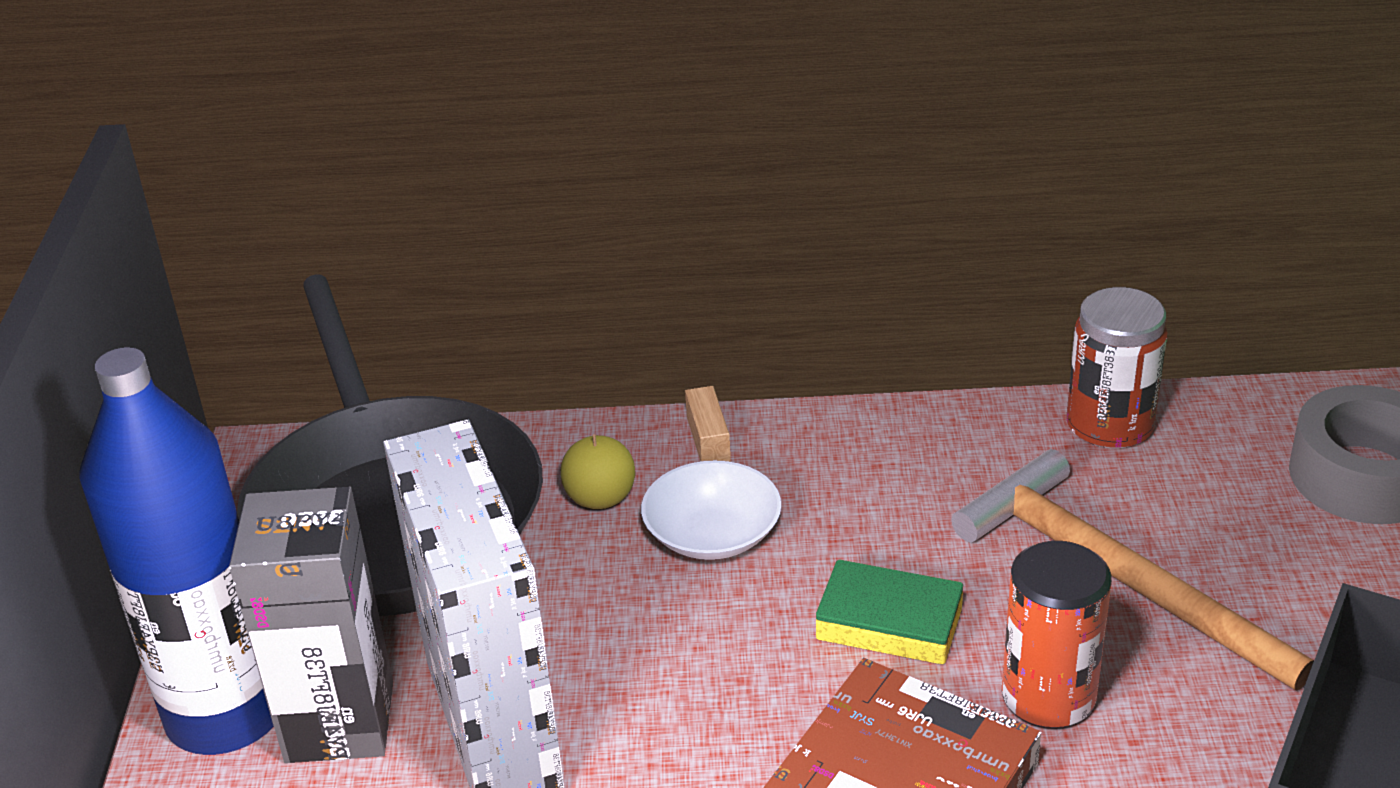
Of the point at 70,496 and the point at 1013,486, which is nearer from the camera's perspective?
the point at 70,496

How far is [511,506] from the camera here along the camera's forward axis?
56.97 inches

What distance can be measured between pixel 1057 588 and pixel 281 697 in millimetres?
524

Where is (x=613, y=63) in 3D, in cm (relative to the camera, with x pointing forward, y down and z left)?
(374.9, -69.3, 18.1)

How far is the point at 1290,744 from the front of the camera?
3.682 ft

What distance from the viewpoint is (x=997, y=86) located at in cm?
359.1

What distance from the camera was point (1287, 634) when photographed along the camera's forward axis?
4.266ft

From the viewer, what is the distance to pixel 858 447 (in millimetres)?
1492

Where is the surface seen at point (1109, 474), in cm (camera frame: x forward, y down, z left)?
(145.0, 6.5, -33.2)

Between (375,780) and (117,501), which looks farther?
(375,780)

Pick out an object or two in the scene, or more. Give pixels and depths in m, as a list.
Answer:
- hammer [1126,565]: 1.333 m
- sponge [889,611]: 1.300 m

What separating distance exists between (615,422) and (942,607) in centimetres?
36.5

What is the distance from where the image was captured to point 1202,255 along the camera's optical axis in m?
3.077

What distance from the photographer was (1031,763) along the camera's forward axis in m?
1.199

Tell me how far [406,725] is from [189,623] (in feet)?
0.583

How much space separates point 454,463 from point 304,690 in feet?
0.627

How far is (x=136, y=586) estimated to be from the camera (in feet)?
3.810

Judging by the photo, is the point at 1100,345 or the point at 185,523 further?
the point at 1100,345
